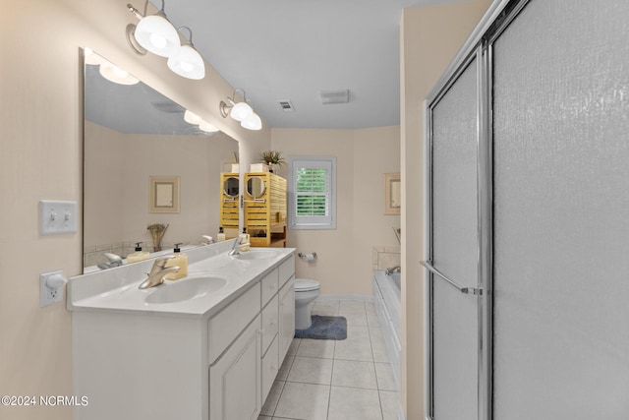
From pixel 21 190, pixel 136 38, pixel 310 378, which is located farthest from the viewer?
pixel 310 378

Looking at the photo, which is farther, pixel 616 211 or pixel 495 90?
pixel 495 90

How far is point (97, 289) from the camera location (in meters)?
1.09

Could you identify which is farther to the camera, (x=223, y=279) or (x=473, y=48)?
(x=223, y=279)

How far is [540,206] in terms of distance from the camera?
0.65 m

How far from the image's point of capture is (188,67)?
1.41 m

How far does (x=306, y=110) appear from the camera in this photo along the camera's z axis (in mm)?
2947

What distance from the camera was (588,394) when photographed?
0.51 metres

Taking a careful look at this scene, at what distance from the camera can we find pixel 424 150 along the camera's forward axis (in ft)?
4.83

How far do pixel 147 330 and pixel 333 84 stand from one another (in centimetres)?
221

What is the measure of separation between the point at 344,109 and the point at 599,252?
2697 mm

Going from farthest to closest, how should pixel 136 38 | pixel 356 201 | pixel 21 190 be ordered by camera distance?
pixel 356 201 → pixel 136 38 → pixel 21 190

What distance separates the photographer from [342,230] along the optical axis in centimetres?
359

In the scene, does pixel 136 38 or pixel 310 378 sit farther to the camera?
pixel 310 378

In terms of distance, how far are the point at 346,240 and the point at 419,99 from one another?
7.66ft

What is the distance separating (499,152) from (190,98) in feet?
5.91

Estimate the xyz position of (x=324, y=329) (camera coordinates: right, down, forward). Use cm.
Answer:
(10, 119, 271)

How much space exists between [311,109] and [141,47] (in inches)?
70.4

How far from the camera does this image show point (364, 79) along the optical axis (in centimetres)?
228

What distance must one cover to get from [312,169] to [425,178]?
2.25m

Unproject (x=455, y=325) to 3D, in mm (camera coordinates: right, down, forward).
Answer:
(590, 481, 1134)

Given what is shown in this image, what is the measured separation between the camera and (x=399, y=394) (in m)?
1.72

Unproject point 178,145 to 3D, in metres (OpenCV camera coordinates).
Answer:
(-0.85, -0.41, 1.70)
